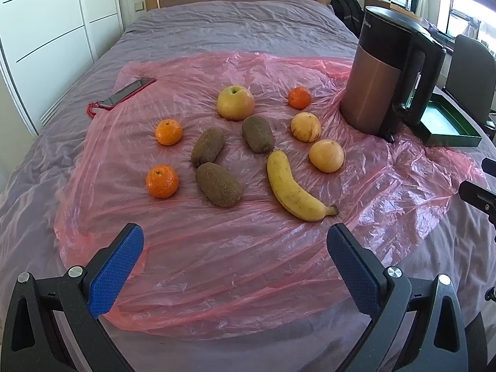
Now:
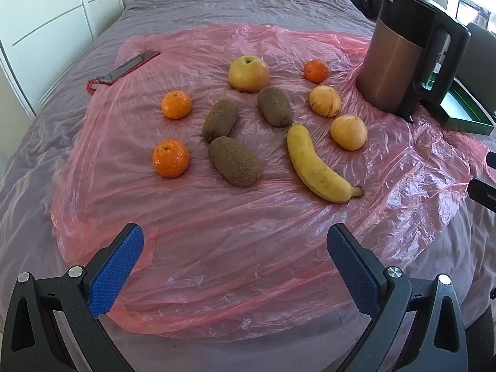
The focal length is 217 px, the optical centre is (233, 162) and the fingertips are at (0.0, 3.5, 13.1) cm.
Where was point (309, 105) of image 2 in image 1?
[290, 131]
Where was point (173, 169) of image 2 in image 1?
[164, 191]
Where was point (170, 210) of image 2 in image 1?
[161, 227]
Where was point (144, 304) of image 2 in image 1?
[135, 305]
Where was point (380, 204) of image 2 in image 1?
[351, 221]
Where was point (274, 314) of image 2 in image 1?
[248, 318]
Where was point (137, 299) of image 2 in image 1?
[129, 301]
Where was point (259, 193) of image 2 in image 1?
[239, 213]
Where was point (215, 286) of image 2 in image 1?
[197, 292]
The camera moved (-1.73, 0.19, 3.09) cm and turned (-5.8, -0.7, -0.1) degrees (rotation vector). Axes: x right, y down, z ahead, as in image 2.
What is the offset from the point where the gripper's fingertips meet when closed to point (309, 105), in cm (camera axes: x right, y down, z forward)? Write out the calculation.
Same point in image 1: (290, 131)
Lens distortion: too large to triangulate
Depth ≈ 31.8 cm
Right of the camera ≈ 12.0 cm
Down from the camera ≈ -9.0 cm
From the fingertips = (right, down, depth) − fingertips = (12.0, -9.0, 31.8) − (0.0, 3.5, 13.1) = (12.0, -12.5, 18.7) cm
Is that point where the fingertips would close? no
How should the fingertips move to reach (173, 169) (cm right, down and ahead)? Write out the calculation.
Same point in image 1: (164, 191)
Lens distortion: small
Without the rotation = (164, 191) rotated by (5.8, 0.7, 0.1) degrees = (167, 169)
Disparity in x = 167 − 173 = -6 px, too small to triangulate
Depth ≈ 24.1 cm
Right of the camera = (x − centre x) × depth ÷ focal length = (173 − 233) × 24.1 ÷ 217 = -6.7 cm
Down from the camera = (y − centre y) × depth ÷ focal length = (169 − 162) × 24.1 ÷ 217 = 0.8 cm
From the fingertips = (right, down, depth) − fingertips = (-6.7, 0.8, 24.1) − (0.0, 3.5, 13.1) = (-6.7, -2.7, 11.0) cm
Is that point where the fingertips would close? no
